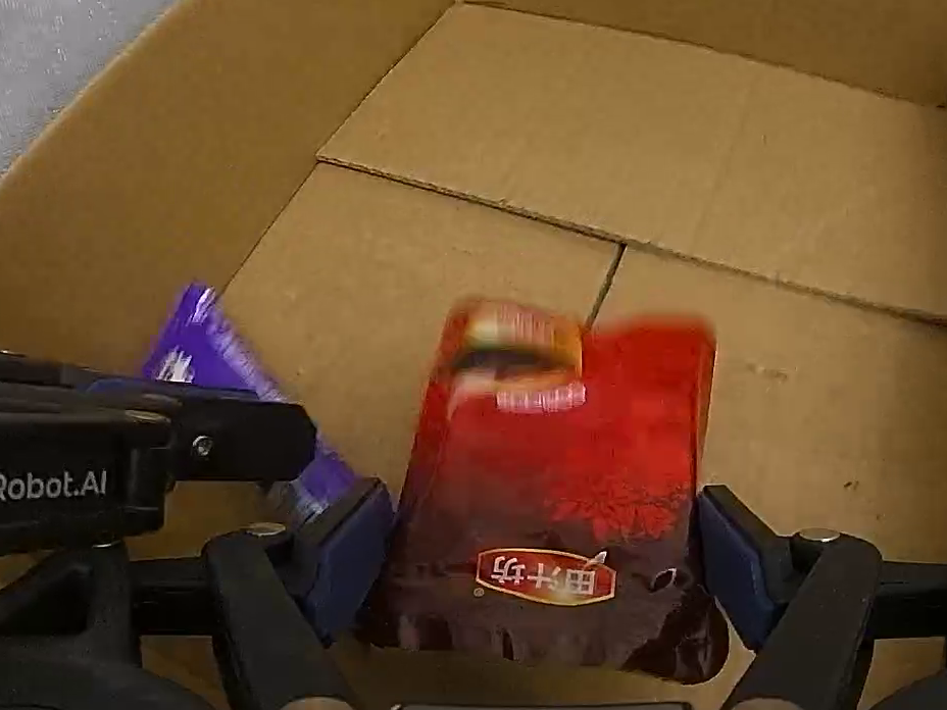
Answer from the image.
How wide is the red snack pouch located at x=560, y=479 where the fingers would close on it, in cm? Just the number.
5.0

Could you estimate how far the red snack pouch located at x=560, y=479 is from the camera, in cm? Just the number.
12.9

